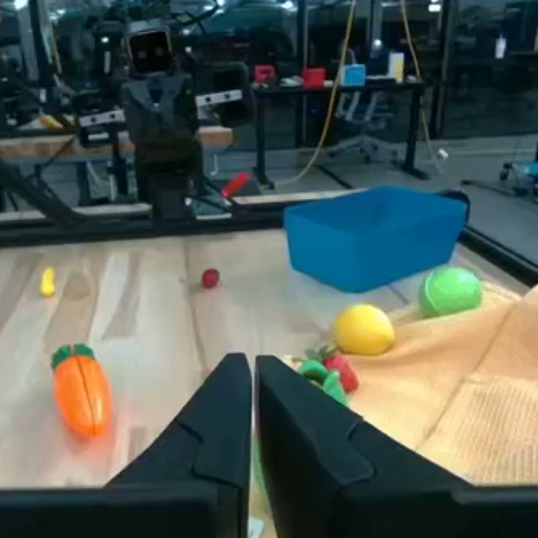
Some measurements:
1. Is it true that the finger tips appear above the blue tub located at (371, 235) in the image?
No
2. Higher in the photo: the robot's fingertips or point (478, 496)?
The robot's fingertips
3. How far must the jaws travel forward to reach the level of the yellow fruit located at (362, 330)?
28.3 centimeters
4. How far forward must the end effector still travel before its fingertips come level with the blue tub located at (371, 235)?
40.7 centimeters
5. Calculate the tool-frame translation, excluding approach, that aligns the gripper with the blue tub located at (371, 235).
Right 14.6 centimeters, down 7.7 centimeters
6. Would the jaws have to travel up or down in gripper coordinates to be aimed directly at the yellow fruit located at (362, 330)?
Down
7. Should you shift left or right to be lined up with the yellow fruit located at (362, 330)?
Right
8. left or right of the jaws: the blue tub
Right
